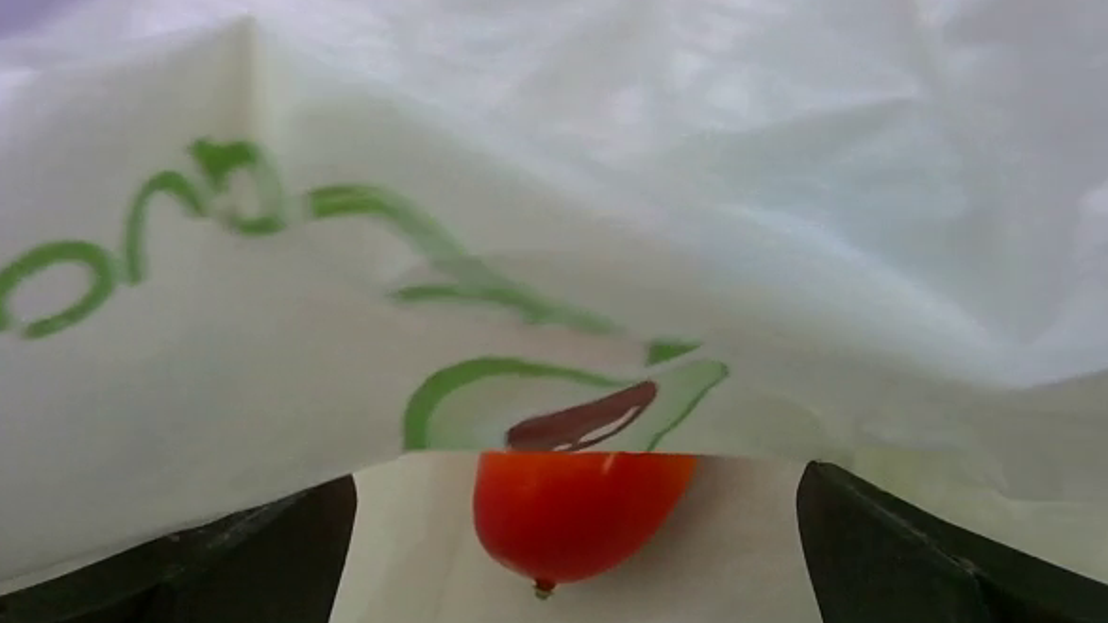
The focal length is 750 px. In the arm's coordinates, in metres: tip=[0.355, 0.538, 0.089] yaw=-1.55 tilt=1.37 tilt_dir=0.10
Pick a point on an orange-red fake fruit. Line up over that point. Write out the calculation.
Orange-red fake fruit: at (580, 505)
Going straight down, the gripper lands at: (673, 567)
Error right in the picture ≈ -0.013 m
Error up in the picture ≈ 0.007 m
Picture right, in the arm's axes = (cos(yaw), sin(yaw)) = (cos(-1.55), sin(-1.55)) = (0.021, -1.000)
Picture up, in the arm's axes = (-sin(yaw), cos(yaw)) = (1.000, 0.021)
Move = error right × picture right + error up × picture up = -0.013 × (0.021, -1.000) + 0.007 × (1.000, 0.021) = (0.007, 0.013) m
New position = tip + move = (0.355, 0.538) + (0.007, 0.013) = (0.362, 0.551) m
Distance to move = √(0.007² + 0.013²) = 0.015 m
Lined up to begin with (within 0.02 m)? 0.015 < 0.02, so yes
